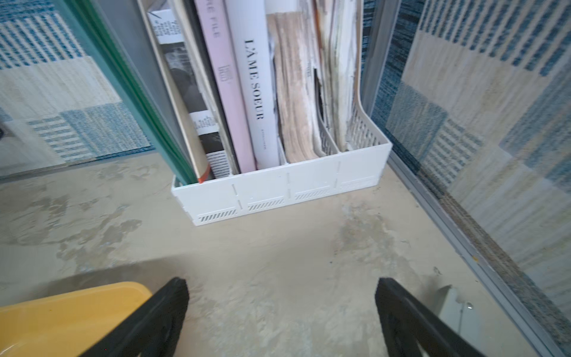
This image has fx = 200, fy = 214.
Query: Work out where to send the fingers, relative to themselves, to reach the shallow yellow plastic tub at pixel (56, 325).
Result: left by 27.9 centimetres; down by 17.8 centimetres; forward by 8.0 centimetres
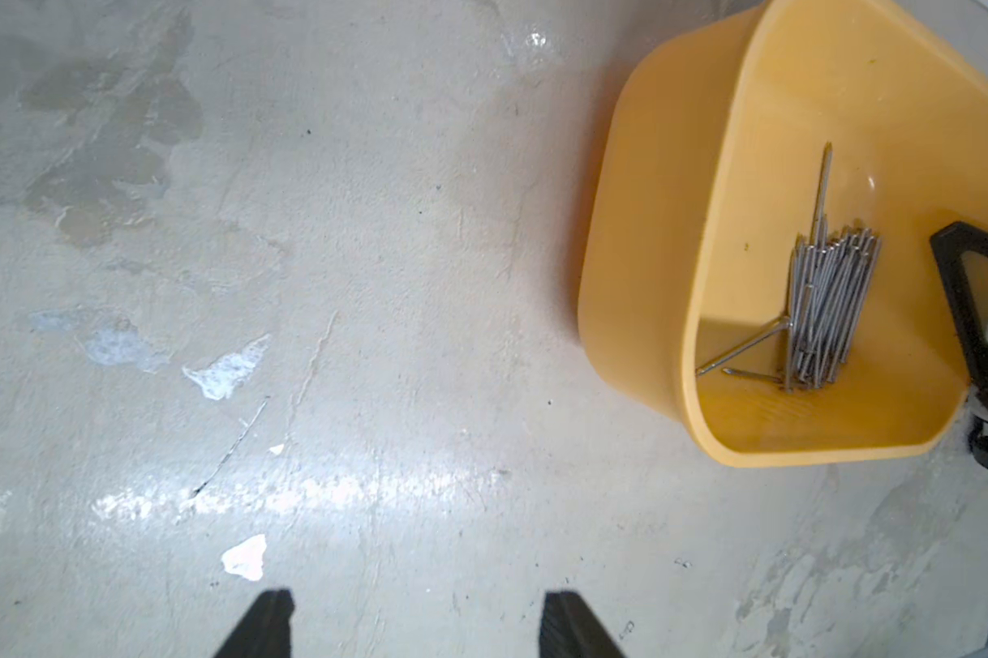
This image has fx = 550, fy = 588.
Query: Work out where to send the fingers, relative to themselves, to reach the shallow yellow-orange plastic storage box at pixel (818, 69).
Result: right by 18.0 centimetres; up by 6.8 centimetres; forward by 20.7 centimetres
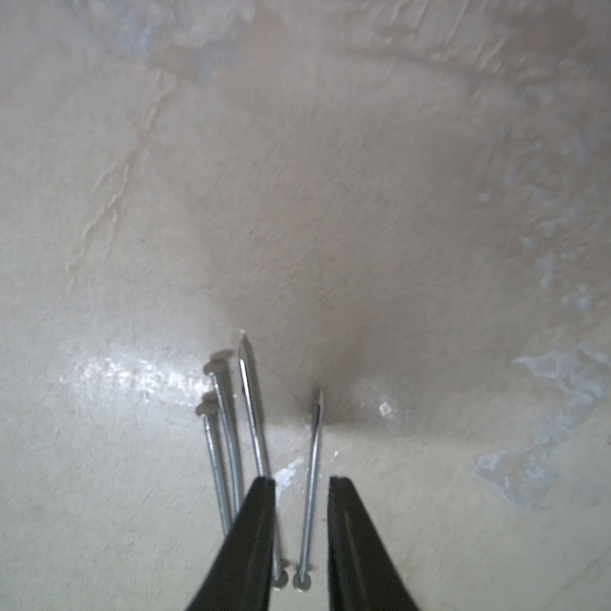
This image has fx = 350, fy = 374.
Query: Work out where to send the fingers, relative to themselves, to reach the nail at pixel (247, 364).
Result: left by 1.8 centimetres; up by 2.2 centimetres; forward by 2.9 centimetres
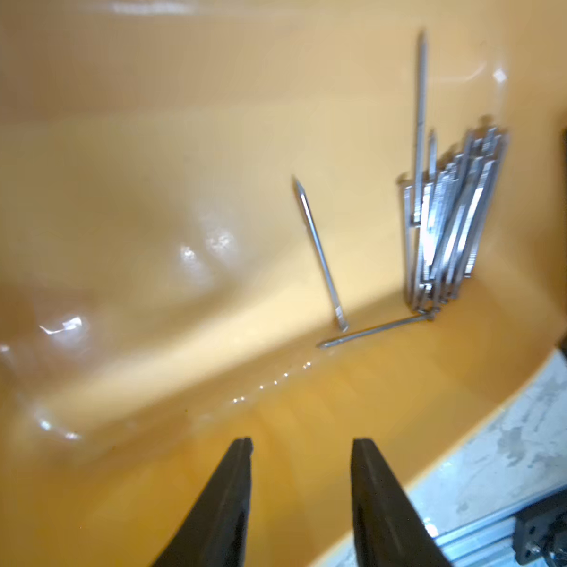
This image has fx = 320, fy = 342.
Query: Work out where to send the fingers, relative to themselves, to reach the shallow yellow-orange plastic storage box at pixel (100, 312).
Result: left by 8.1 centimetres; up by 2.0 centimetres; forward by 4.3 centimetres
